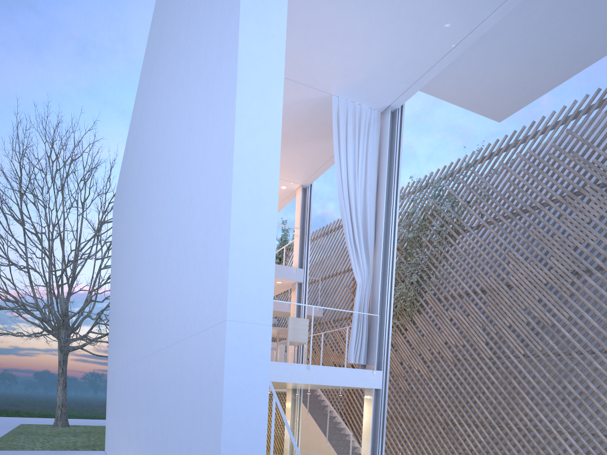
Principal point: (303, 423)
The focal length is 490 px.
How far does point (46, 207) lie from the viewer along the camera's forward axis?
14.6 m

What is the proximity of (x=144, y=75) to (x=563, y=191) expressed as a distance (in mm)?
4260

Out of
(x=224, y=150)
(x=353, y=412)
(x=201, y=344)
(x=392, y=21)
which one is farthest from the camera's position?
(x=353, y=412)

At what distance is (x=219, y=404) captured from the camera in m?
1.96

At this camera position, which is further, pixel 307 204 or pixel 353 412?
pixel 353 412

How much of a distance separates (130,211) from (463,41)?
12.6 feet

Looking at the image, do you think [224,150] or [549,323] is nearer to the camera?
[224,150]

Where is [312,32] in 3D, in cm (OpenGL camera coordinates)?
(7, 281, -351)

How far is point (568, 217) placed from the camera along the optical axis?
15.6ft

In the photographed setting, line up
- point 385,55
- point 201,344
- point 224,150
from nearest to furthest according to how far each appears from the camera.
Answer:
point 224,150 → point 201,344 → point 385,55

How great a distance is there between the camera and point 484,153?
5686 millimetres

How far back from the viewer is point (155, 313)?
11.9ft

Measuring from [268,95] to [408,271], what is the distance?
4887 mm

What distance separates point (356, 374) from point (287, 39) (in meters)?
2.57

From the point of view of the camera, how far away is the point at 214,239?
2103 mm

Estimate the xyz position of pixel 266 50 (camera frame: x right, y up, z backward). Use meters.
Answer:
(-0.14, 1.45, -1.90)

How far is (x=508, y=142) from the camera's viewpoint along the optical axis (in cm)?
541

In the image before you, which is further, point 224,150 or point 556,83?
point 556,83

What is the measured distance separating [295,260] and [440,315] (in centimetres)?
194

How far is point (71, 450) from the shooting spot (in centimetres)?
865

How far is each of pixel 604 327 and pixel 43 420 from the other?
650 inches

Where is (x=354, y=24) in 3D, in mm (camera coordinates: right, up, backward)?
(359, 2796, -3417)

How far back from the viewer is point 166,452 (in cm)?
304
